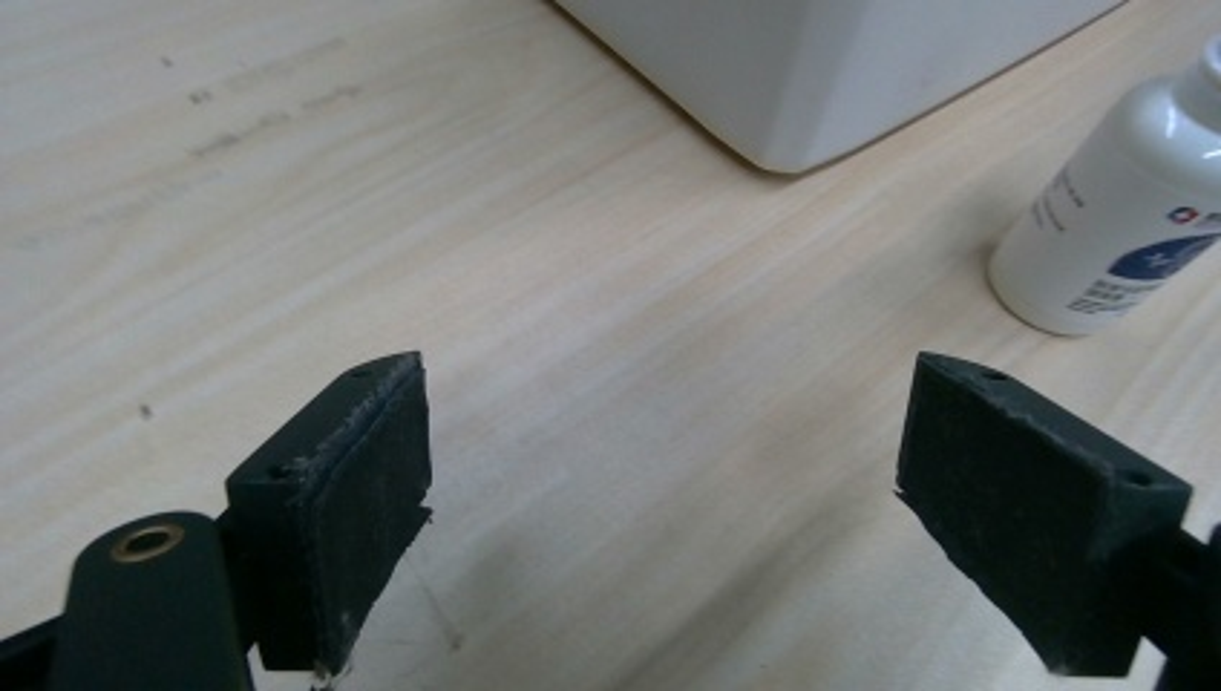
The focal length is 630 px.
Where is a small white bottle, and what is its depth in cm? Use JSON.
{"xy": [1121, 223], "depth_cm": 12.0}
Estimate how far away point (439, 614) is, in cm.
11.4
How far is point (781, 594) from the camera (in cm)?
11.8
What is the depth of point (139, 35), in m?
0.203
